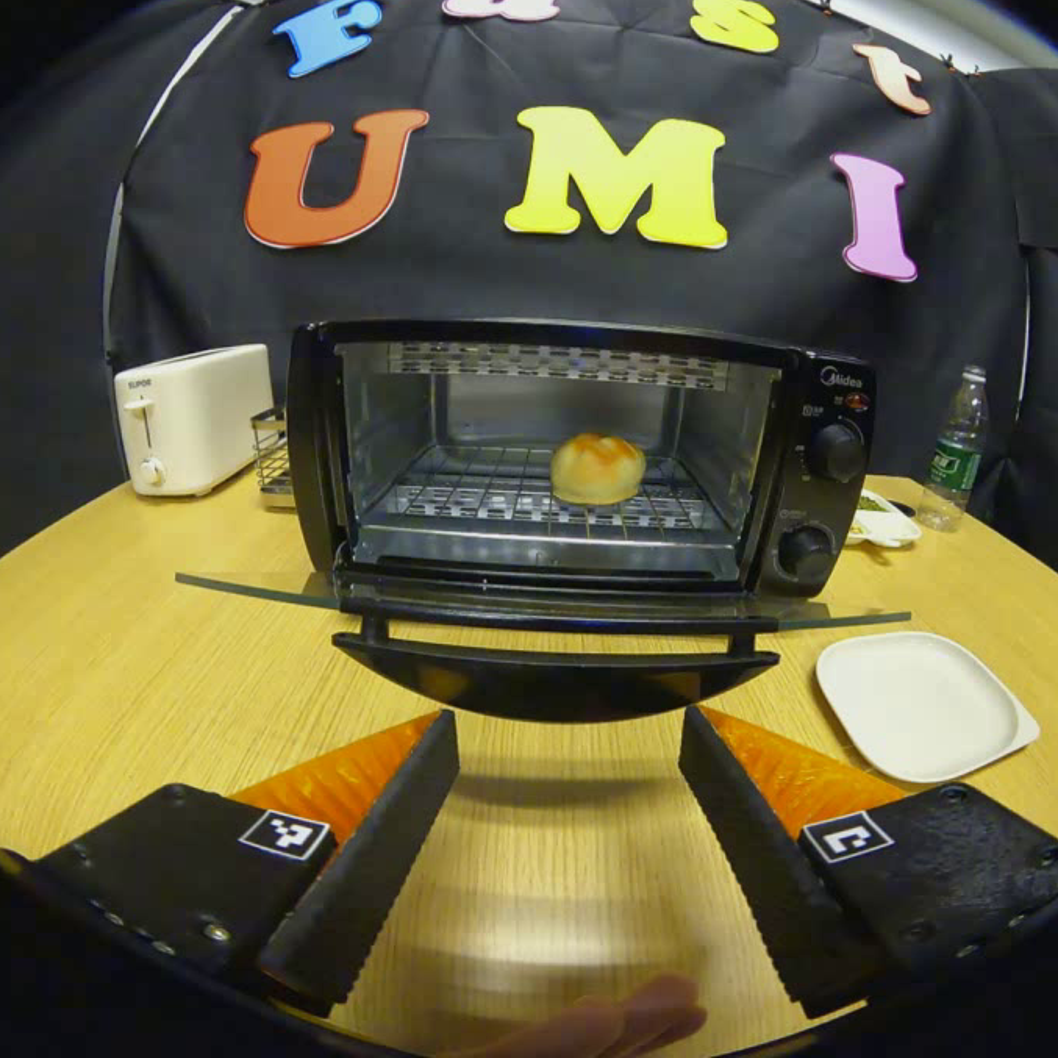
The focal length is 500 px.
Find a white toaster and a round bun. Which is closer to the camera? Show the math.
White toaster: pixel (194, 418), depth: about 37.9 cm
Round bun: pixel (597, 469), depth: about 33.8 cm
Depths: 33.8 < 37.9
Answer: round bun
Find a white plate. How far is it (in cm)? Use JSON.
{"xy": [922, 704], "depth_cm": 21.5}
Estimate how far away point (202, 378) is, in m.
0.38
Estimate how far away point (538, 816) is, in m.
0.16
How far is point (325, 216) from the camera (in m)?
0.56
